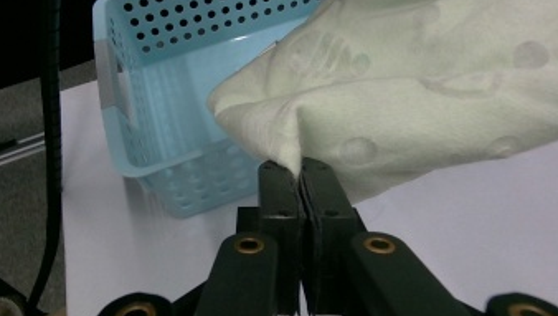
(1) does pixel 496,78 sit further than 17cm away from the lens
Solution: No
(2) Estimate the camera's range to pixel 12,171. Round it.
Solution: 114cm
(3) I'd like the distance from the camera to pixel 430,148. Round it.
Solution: 10cm
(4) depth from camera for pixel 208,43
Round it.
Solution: 39cm
